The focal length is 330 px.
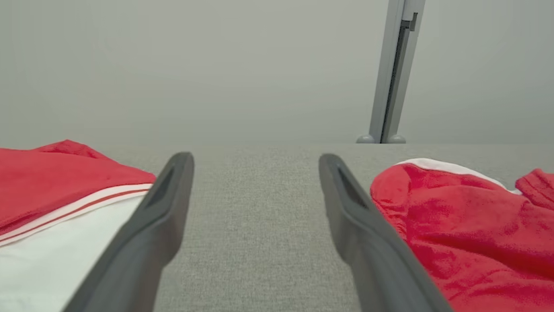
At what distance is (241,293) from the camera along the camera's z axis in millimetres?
232

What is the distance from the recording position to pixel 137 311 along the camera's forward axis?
63 millimetres

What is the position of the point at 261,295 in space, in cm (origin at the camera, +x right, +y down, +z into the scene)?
(-1.0, 9.5, 23.1)

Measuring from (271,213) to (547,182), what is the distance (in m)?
0.231

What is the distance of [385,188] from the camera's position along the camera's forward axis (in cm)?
27.2

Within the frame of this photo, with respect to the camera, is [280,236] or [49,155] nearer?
[280,236]

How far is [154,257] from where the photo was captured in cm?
7.2

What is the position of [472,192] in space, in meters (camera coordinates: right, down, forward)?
(0.153, 0.028, 0.263)

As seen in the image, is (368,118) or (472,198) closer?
(472,198)

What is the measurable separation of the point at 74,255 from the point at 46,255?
1.8 cm

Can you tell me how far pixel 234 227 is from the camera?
29.1cm

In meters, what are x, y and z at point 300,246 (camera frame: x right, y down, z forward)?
(0.020, 0.072, 0.270)

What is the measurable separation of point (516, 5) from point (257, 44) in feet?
1.669

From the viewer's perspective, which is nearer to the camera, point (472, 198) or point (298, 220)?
point (472, 198)

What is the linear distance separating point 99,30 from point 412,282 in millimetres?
743

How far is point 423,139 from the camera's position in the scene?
0.770 meters

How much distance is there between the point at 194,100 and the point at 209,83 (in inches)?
2.05

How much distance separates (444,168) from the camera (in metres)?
0.321

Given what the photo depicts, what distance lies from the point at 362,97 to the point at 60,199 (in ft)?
1.964

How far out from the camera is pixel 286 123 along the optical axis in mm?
743

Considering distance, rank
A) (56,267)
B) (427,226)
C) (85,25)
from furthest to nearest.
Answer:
(85,25) > (427,226) > (56,267)

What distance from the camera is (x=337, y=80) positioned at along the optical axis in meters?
0.697

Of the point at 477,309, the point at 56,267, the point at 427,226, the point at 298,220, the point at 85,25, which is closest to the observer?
the point at 477,309
